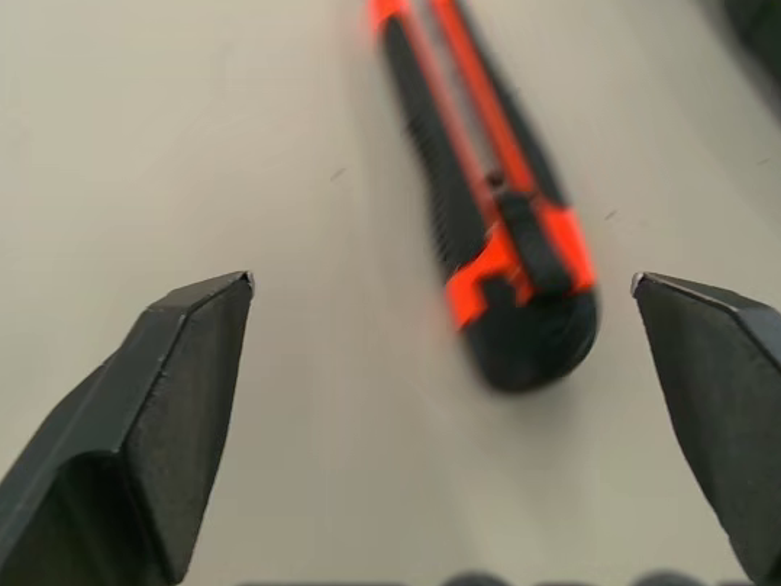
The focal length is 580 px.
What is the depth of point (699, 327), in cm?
8.3
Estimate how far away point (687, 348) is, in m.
0.087
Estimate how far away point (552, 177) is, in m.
0.157
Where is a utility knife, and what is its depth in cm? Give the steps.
Position in the image: (483, 189)
Endpoints: (425, 181), (543, 148)
Span in pixels = √((543 - 425)² + (181 - 148)²) = 123 px
Real span ≈ 3.5 cm
Distance from the camera = focal length × real span / span in pixels = 580 × 3.5 / 123 = 16.5 cm
